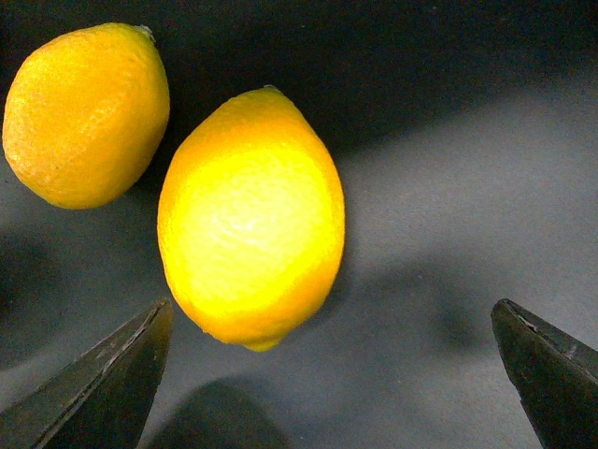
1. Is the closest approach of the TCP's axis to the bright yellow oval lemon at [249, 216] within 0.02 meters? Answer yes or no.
No
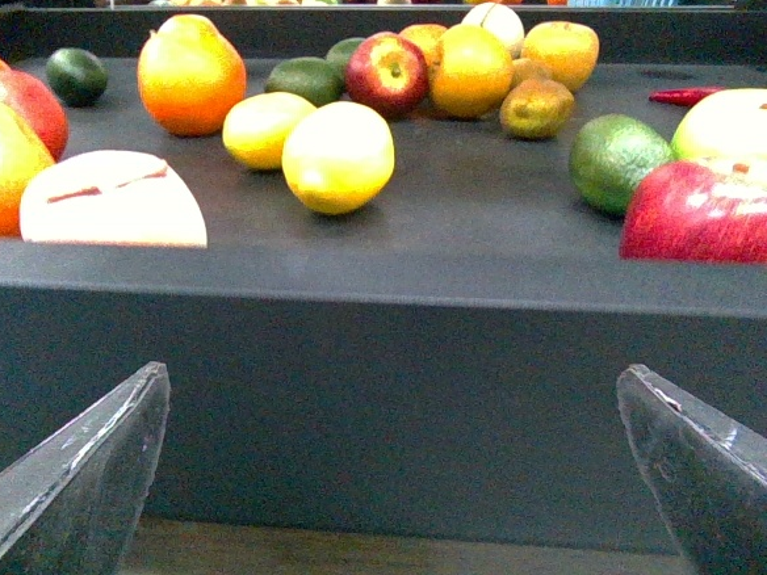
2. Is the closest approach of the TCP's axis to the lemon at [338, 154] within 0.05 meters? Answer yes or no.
Yes
